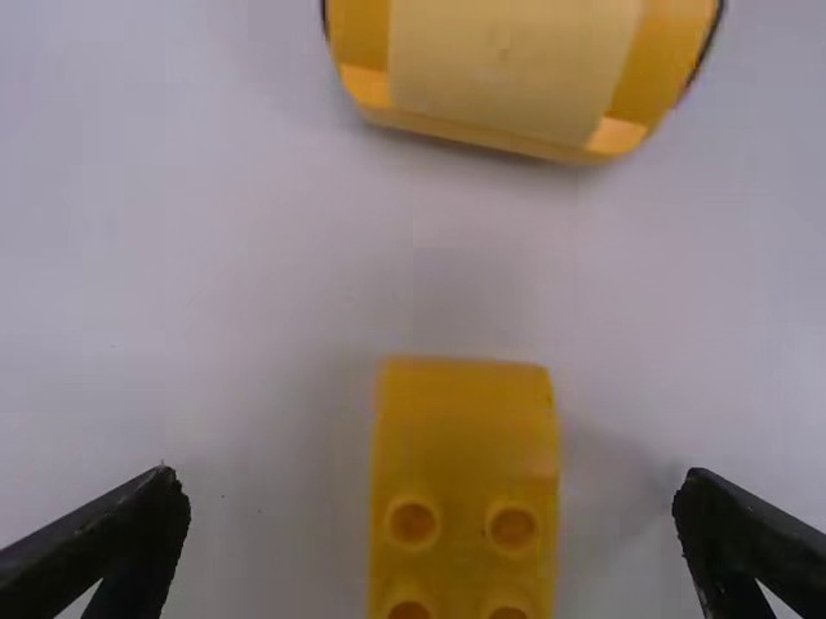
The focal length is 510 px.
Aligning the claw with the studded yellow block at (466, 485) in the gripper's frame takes 0.2 inches to the right and 0.5 inches up.
